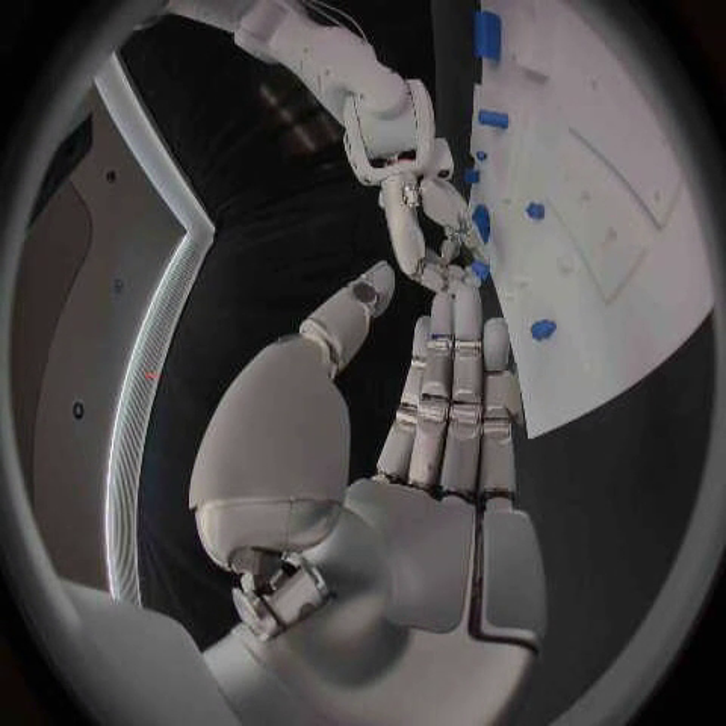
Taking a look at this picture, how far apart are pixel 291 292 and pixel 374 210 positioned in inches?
23.30

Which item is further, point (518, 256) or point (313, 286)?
point (313, 286)

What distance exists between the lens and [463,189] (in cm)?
38.0

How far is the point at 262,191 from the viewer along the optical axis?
1.24 m

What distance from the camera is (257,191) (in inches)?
48.65

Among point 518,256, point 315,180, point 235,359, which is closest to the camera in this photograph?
point 518,256

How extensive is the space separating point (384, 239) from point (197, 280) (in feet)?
4.55

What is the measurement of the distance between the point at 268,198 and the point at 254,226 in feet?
0.68

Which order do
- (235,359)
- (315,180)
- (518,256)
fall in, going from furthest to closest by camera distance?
(315,180) > (235,359) > (518,256)

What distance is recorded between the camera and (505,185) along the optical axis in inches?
7.87

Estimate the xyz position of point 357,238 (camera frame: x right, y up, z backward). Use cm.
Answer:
(-5.5, 52.0, -100.9)

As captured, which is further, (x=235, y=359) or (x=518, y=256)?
(x=235, y=359)

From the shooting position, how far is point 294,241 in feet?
3.61

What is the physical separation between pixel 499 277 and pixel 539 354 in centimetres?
13.0

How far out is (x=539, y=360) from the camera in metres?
0.20

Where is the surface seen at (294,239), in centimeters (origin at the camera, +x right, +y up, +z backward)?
(-43.9, 58.7, -110.7)

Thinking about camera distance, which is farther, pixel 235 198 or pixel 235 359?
pixel 235 198

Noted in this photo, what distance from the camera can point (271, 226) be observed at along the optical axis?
1.22 meters

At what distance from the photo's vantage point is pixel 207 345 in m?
0.95

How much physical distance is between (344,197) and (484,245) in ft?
3.77

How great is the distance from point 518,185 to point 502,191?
1.54 inches

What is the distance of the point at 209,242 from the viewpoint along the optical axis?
1.32m

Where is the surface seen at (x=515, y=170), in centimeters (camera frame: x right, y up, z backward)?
(17.7, 18.7, -17.2)
